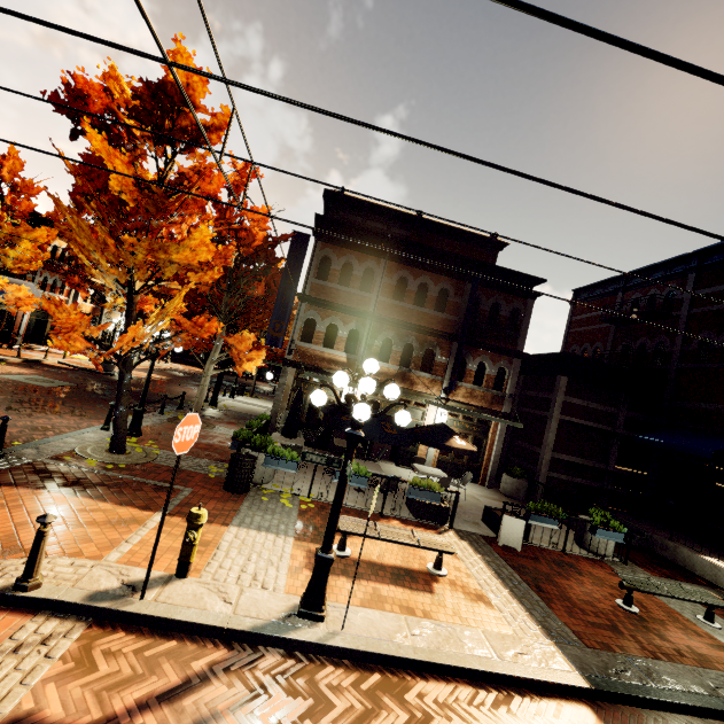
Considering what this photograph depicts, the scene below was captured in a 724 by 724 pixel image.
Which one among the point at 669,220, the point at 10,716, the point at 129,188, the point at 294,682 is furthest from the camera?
the point at 129,188

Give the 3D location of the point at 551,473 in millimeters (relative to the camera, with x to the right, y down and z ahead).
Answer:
(8195, 4818, 15848)

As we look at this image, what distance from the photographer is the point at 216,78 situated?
7.36ft

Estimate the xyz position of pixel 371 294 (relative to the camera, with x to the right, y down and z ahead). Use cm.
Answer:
(41, -296, 1611)

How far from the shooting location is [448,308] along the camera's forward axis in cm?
1656

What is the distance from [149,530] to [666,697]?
8.28 m

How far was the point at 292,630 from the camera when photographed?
15.5ft

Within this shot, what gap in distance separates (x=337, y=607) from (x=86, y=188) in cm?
967

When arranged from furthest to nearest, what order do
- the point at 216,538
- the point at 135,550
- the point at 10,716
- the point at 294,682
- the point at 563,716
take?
the point at 216,538 > the point at 135,550 > the point at 563,716 > the point at 294,682 > the point at 10,716

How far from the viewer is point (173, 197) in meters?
11.4

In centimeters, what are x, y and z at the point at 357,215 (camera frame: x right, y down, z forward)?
(-27, -922, 2308)

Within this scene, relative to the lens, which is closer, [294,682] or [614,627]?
[294,682]

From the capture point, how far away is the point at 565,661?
548 cm

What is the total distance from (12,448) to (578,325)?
2686 centimetres

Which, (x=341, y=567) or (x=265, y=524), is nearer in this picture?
(x=341, y=567)

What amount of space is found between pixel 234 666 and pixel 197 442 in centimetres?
937

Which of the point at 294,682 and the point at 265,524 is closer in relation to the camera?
the point at 294,682

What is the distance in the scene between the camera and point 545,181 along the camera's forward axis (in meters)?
2.46

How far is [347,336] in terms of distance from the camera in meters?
16.0

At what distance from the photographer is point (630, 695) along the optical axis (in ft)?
16.6

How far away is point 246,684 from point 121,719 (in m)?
1.17

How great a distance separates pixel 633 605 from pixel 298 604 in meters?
7.68

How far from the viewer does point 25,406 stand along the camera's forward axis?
40.2 feet
